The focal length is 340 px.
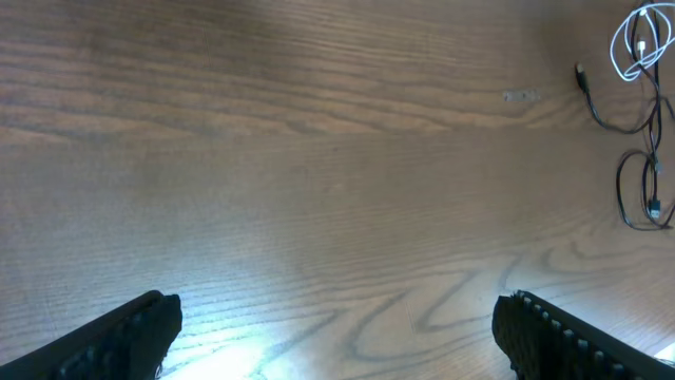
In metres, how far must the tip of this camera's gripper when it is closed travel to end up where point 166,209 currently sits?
0.23

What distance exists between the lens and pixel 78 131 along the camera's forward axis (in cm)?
25.0

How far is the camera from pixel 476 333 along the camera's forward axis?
1.441 feet

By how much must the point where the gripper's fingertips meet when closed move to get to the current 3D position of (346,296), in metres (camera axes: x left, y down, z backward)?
(-0.008, 0.075, -0.258)

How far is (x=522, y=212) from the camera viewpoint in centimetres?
47.9

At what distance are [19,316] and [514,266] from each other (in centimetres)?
52.2

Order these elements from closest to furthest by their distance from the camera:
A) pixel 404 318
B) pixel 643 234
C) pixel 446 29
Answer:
pixel 404 318
pixel 446 29
pixel 643 234

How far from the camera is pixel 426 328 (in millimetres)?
401

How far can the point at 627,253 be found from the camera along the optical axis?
614 millimetres

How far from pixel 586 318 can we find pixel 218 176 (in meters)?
0.61

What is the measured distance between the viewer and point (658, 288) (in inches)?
26.43

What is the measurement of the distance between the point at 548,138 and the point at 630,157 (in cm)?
24.2

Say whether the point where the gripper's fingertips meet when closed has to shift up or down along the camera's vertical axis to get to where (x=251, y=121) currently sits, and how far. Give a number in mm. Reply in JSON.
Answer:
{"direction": "up", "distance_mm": 95}

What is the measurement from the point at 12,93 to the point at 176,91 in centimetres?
10.3

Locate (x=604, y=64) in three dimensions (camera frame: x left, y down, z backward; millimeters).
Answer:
(-450, -213, -577)

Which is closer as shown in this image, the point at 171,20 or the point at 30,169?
the point at 30,169

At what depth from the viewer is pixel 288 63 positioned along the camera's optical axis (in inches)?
12.70

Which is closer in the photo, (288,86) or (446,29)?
(288,86)

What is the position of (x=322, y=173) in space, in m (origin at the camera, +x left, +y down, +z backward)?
(0.018, -0.016, -0.339)

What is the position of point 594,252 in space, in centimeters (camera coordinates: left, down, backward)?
(-42.4, 10.4, -56.5)

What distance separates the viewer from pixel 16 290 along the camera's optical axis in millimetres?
235

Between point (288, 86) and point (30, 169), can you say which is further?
point (288, 86)

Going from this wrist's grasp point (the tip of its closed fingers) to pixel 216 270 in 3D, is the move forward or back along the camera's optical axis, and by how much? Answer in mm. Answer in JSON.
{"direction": "forward", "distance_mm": 200}

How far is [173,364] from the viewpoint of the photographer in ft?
0.92

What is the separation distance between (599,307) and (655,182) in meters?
0.29

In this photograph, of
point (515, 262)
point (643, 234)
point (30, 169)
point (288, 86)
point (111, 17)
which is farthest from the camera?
point (643, 234)

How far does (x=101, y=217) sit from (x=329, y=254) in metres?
0.20
